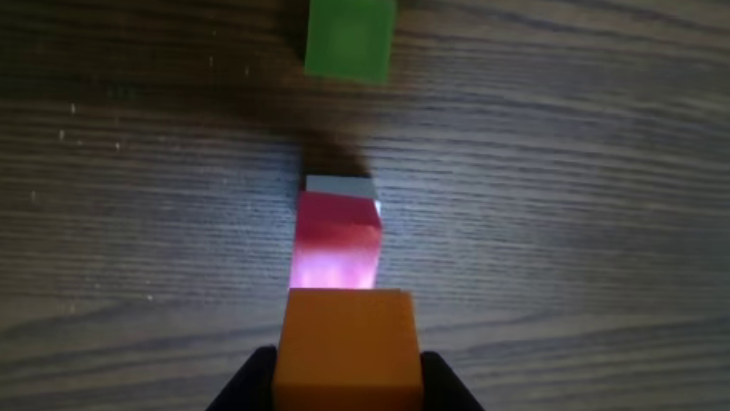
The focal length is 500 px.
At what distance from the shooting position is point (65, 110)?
0.174 m

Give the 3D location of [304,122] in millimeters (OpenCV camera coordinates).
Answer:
(-23, -31, 185)

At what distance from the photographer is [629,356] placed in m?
0.237

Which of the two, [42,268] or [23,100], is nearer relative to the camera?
[23,100]

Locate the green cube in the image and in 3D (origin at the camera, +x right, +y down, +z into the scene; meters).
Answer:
[351, 33], at (-0.004, -0.053, 0.151)

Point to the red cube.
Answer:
[339,245]

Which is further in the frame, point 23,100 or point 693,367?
point 693,367

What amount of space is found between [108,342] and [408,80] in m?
0.165

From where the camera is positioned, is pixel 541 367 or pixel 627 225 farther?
pixel 541 367

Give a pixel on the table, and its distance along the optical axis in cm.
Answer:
(659, 150), 20.4 cm

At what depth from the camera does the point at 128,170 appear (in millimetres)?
184

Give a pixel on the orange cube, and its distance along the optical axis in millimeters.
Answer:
(348,333), 92 millimeters

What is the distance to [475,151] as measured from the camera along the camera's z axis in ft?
0.643

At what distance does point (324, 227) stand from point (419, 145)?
0.211 ft

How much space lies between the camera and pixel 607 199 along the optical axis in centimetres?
20.9

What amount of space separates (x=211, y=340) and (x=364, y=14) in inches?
5.80

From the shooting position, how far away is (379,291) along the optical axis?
0.103 metres

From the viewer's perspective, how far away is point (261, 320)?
212mm

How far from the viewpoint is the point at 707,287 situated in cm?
22.9

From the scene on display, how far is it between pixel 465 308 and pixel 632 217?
0.258 ft

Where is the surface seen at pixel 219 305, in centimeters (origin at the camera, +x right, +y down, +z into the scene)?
(-6.1, 4.2, 20.7)
